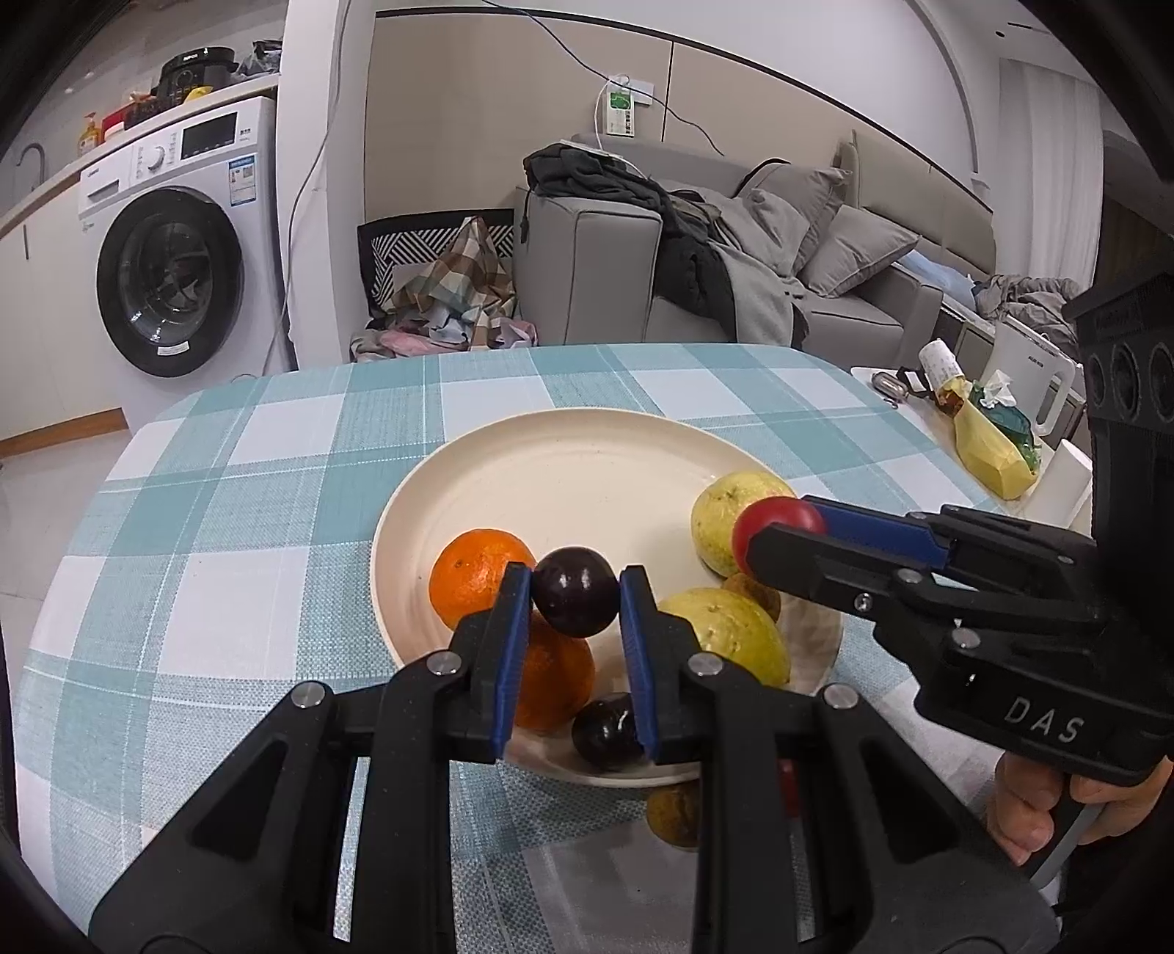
Input: How far from the camera would you say the dark plum @ x=572, y=588 is in mm? Format: JSON
Output: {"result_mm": 120}
Input: how wide the dark plum @ x=572, y=588 is in mm? Format: JSON
Output: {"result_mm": 23}
Input: What is the distance between the camera and the plate in mm? Format: JSON
Output: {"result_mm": 291}
Input: Compute the norm of the vector from the plate @ x=609, y=481 to the dark plum @ x=572, y=588. I need it in mm. Format: JSON
Output: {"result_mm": 174}
